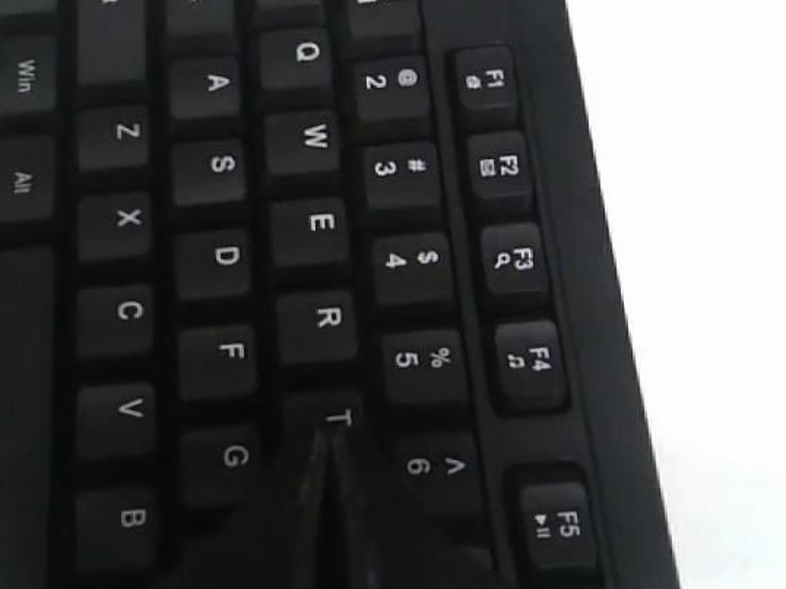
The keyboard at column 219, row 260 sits 53 mm from the gripper's fingertips.
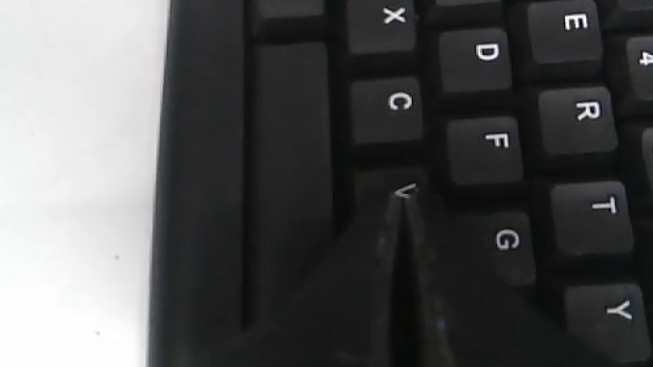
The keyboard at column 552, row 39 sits 56 mm from the gripper's fingertips.
